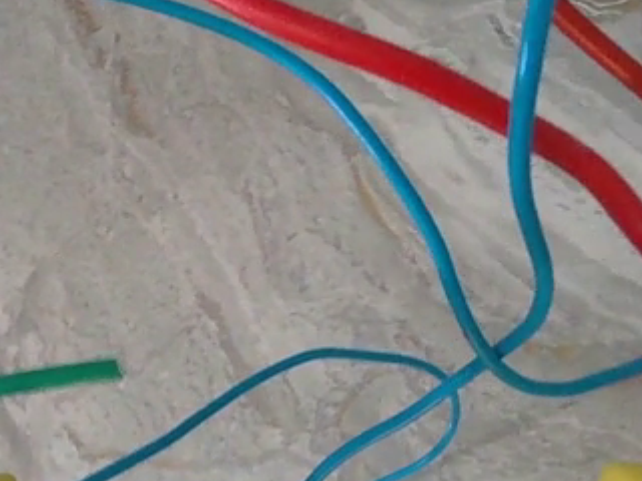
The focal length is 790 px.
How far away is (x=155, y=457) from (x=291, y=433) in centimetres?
4.4

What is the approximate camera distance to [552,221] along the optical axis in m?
0.191

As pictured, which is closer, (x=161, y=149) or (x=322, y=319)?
(x=322, y=319)

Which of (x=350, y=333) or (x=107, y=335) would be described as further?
(x=107, y=335)

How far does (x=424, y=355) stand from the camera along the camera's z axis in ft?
0.646

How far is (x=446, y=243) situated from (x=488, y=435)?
48 mm

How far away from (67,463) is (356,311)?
10.4 cm

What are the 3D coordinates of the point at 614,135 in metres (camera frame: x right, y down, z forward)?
(0.071, -0.025, 0.189)

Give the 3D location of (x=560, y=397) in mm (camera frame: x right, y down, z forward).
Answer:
(54, 36, 181)

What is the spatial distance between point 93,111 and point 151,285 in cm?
7.1

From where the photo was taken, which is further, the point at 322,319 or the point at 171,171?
the point at 171,171

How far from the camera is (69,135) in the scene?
0.891 ft

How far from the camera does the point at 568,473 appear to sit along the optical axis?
0.176 m

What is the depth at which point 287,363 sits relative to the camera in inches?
8.39

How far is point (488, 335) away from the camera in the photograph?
0.191 meters

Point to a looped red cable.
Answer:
(558, 151)

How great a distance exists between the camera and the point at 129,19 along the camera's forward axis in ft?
0.893

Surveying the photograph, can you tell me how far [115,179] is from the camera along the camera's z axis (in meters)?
0.257
